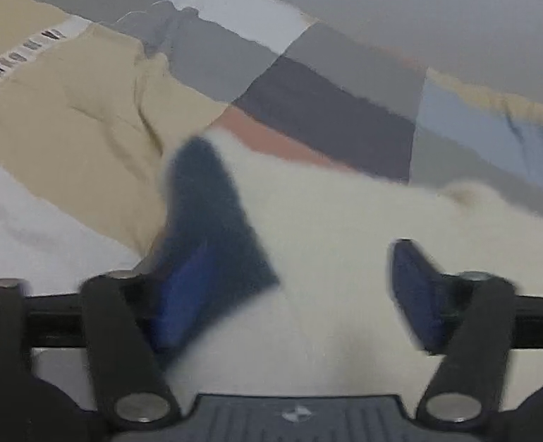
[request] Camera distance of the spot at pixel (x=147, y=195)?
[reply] 37.2 cm
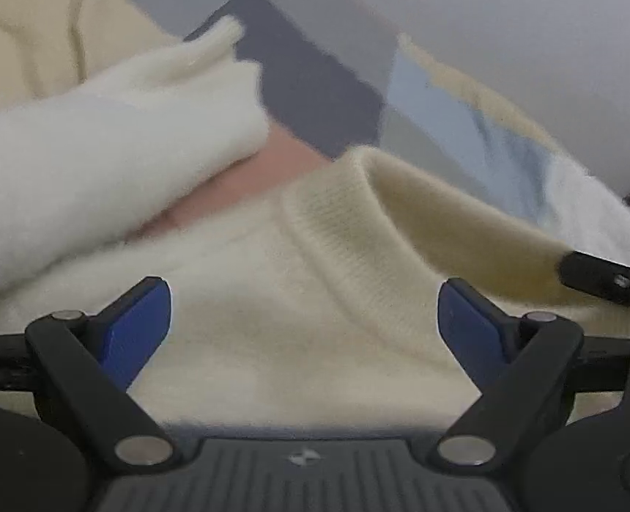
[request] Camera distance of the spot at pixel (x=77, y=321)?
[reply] 9.9 cm
